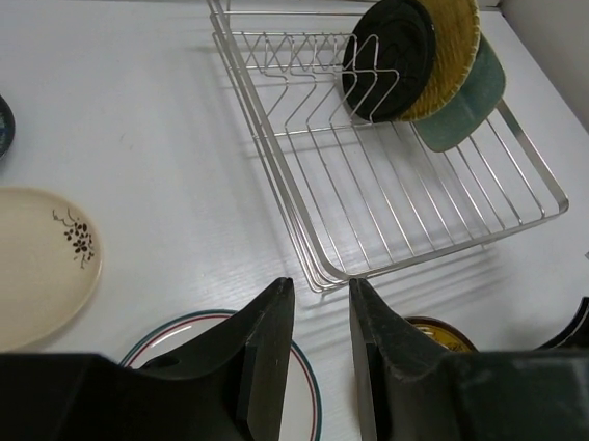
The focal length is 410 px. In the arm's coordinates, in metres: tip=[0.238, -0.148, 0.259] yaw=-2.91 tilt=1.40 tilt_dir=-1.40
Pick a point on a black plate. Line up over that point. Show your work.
Black plate: pixel (398, 20)
Spot straight below the gripper: (244, 390)
Offset right in the picture ~ 0.125 m
Offset up in the picture ~ 0.403 m
Picture right, in the arm's axes = (cos(yaw), sin(yaw)) = (cos(-2.91), sin(-2.91)) = (-0.973, -0.230)
Picture up, in the arm's axes = (-sin(yaw), cos(yaw)) = (0.230, -0.973)
Move = offset right * picture right + offset up * picture up = 0.125 * (-0.973, -0.230) + 0.403 * (0.230, -0.973) = (-0.029, -0.421) m
New position = tip + move = (0.238, -0.148) + (-0.029, -0.421) = (0.209, -0.569) m
Length of the move = sqrt((-0.029)**2 + (-0.421)**2) = 0.422 m
Lined up already (within 0.02 m)? 0.422 >= 0.02, so no
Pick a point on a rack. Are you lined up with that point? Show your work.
Rack: pixel (372, 203)
Spot straight below the gripper: (244, 390)
Offset right in the picture ~ 0.133 m
Offset up in the picture ~ 0.223 m
Picture right, in the arm's axes = (cos(yaw), sin(yaw)) = (cos(-2.91), sin(-2.91)) = (-0.973, -0.230)
Picture up, in the arm's axes = (-sin(yaw), cos(yaw)) = (0.230, -0.973)
Move = offset right * picture right + offset up * picture up = 0.133 * (-0.973, -0.230) + 0.223 * (0.230, -0.973) = (-0.078, -0.248) m
New position = tip + move = (0.238, -0.148) + (-0.078, -0.248) = (0.160, -0.396) m
Length of the move = sqrt((-0.078)**2 + (-0.248)**2) = 0.260 m
Lined up (within 0.02 m)? 0.260 >= 0.02, so no
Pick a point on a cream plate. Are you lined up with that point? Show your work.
Cream plate: pixel (49, 241)
Spot straight below the gripper: (244, 390)
Offset right in the picture ~ -0.187 m
Offset up in the picture ~ 0.120 m
Picture right, in the arm's axes = (cos(yaw), sin(yaw)) = (cos(-2.91), sin(-2.91)) = (-0.973, -0.230)
Picture up, in the arm's axes = (-sin(yaw), cos(yaw)) = (0.230, -0.973)
Move = offset right * picture right + offset up * picture up = -0.187 * (-0.973, -0.230) + 0.120 * (0.230, -0.973) = (0.210, -0.074) m
New position = tip + move = (0.238, -0.148) + (0.210, -0.074) = (0.448, -0.222) m
Length of the move = sqrt(0.210**2 + (-0.074)**2) = 0.223 m
Lined up (within 0.02 m)? 0.223 >= 0.02, so no
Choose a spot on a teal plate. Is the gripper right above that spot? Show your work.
Teal plate: pixel (442, 131)
Spot straight below the gripper: (244, 390)
Offset right in the picture ~ 0.203 m
Offset up in the picture ~ 0.304 m
Picture right, in the arm's axes = (cos(yaw), sin(yaw)) = (cos(-2.91), sin(-2.91)) = (-0.973, -0.230)
Picture up, in the arm's axes = (-sin(yaw), cos(yaw)) = (0.230, -0.973)
Move = offset right * picture right + offset up * picture up = 0.203 * (-0.973, -0.230) + 0.304 * (0.230, -0.973) = (-0.128, -0.342) m
New position = tip + move = (0.238, -0.148) + (-0.128, -0.342) = (0.110, -0.490) m
Length of the move = sqrt((-0.128)**2 + (-0.342)**2) = 0.365 m
Lined up (within 0.02 m)? 0.365 >= 0.02, so no
